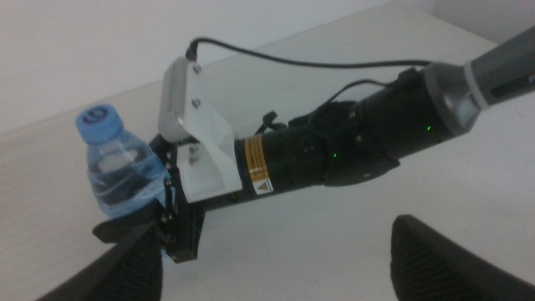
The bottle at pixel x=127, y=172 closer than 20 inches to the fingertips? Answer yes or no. Yes
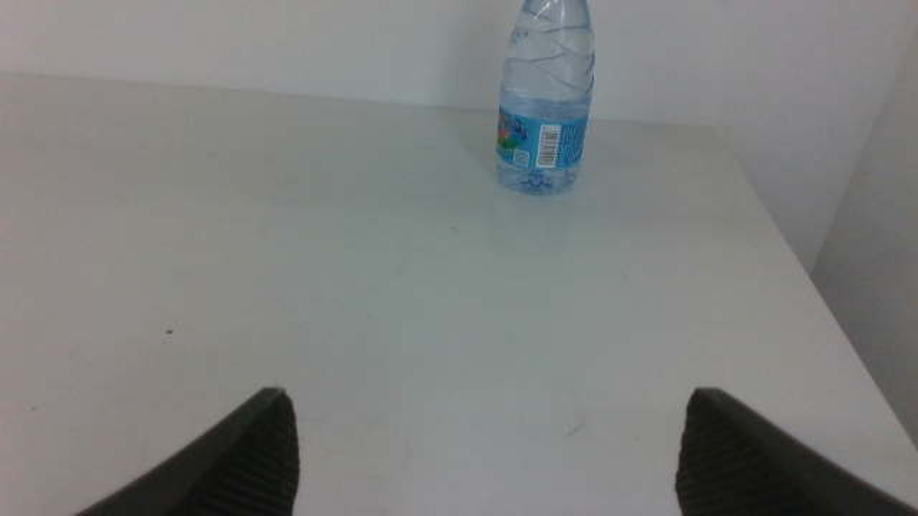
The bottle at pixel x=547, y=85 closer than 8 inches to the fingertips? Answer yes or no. No
